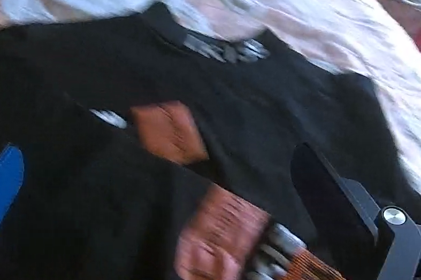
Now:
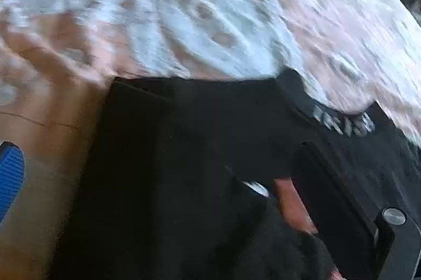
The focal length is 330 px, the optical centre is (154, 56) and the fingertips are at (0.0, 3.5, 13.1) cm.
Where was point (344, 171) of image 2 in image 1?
[225, 98]
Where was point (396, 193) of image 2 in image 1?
[293, 118]
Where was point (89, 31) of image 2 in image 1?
out of view
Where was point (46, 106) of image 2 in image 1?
out of view
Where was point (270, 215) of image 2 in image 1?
[117, 142]
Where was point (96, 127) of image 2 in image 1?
out of view
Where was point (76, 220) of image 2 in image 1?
out of view
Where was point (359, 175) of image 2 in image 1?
[243, 101]
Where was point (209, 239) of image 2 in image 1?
[42, 165]
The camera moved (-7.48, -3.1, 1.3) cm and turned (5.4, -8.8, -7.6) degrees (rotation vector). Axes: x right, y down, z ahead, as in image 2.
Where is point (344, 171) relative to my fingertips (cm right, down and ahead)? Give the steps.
In image 1: (225, 98)
Lens distortion: too large to triangulate
Estimated depth ≈ 24.2 cm
Right of the camera ≈ 16.6 cm
Down from the camera ≈ 10.1 cm
From the fingertips = (right, down, depth) − fingertips = (16.6, 10.1, 24.2) − (0.0, 3.5, 13.1) = (16.6, 6.6, 11.1) cm
Is that point where the fingertips would close? no
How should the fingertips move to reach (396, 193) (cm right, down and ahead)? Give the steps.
In image 1: (293, 118)
Lens distortion: too large to triangulate
Estimated depth ≈ 23.1 cm
Right of the camera ≈ 22.9 cm
Down from the camera ≈ 13.1 cm
From the fingertips = (right, down, depth) − fingertips = (22.9, 13.1, 23.1) − (0.0, 3.5, 13.1) = (22.9, 9.6, 10.0) cm
Is that point where the fingertips would close? no
